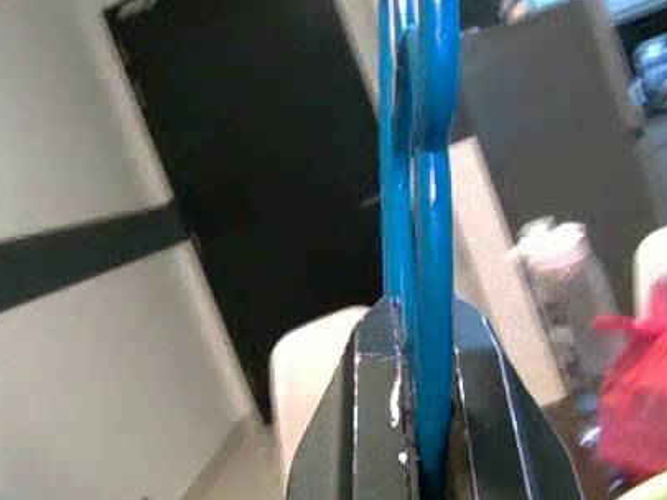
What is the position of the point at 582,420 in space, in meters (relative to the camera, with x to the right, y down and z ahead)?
(0.250, 0.171, 0.670)

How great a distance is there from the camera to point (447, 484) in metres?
0.07

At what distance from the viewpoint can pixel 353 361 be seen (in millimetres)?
84

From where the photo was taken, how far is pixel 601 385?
0.65m

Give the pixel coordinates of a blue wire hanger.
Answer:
(425, 129)

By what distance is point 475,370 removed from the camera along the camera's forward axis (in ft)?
0.27

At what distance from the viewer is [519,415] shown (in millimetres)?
77

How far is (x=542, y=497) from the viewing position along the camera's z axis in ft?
0.23

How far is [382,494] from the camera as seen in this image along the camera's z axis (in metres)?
0.07

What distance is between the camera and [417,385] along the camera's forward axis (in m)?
0.08

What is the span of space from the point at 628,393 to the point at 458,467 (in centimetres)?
59.4

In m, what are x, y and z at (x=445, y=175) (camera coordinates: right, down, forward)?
(0.013, -0.009, 0.077)
